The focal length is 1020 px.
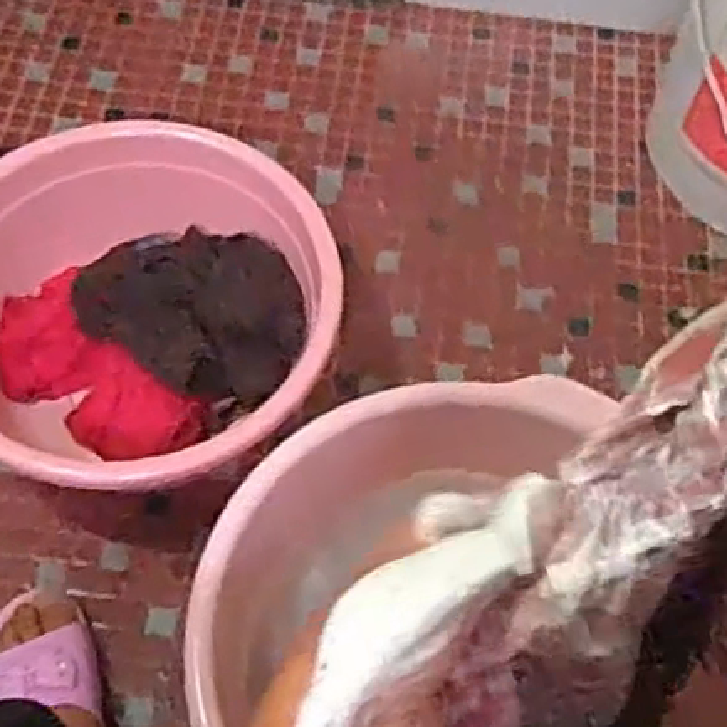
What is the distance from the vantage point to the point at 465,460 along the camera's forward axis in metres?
0.715

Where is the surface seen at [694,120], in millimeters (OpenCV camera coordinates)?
(327, -241, 1015)

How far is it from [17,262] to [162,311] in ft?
0.594

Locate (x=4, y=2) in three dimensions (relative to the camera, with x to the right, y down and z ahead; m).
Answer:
(-0.417, -0.419, 1.181)

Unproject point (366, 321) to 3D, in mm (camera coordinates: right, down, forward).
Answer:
(3, -42, 1005)

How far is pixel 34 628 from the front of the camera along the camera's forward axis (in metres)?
0.822

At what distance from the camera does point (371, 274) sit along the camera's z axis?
1.034 m

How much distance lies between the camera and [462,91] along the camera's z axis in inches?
45.35

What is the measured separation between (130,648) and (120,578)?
0.193 ft

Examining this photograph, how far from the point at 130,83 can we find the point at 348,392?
45.0cm

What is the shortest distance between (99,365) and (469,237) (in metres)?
0.400

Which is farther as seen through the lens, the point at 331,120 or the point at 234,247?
the point at 331,120

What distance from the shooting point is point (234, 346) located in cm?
91.1

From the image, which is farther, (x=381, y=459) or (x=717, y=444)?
(x=381, y=459)

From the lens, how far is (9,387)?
90.6 centimetres

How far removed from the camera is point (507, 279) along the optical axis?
1.046 meters

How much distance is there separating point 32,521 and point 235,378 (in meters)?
0.215

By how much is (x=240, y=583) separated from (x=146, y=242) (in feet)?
1.297

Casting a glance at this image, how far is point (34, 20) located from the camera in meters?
1.173

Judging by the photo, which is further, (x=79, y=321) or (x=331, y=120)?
(x=331, y=120)

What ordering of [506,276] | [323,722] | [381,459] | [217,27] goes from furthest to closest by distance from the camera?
[217,27]
[506,276]
[381,459]
[323,722]

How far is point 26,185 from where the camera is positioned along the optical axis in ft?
2.935

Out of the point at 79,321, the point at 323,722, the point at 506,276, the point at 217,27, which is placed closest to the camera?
the point at 323,722
